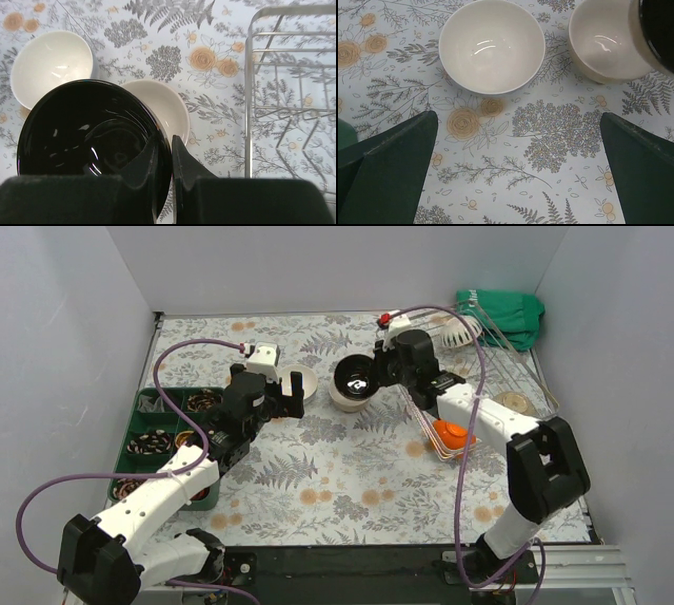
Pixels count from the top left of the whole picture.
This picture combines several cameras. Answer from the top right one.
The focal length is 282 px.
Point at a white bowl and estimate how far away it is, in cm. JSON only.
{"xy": [490, 46], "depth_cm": 35.9}
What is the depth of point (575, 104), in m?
0.362
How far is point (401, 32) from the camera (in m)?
0.377
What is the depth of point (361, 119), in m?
0.336
